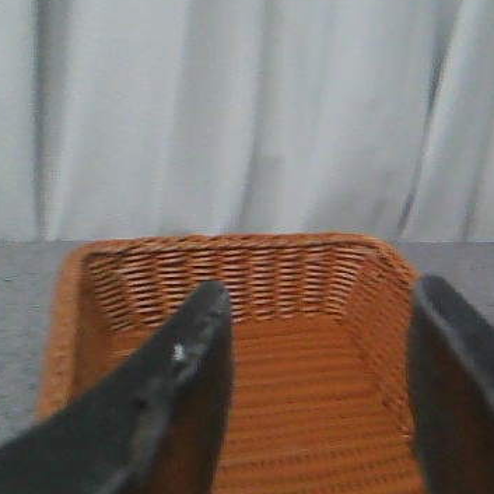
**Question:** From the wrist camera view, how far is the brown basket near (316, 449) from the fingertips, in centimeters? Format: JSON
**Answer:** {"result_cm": 31.5}

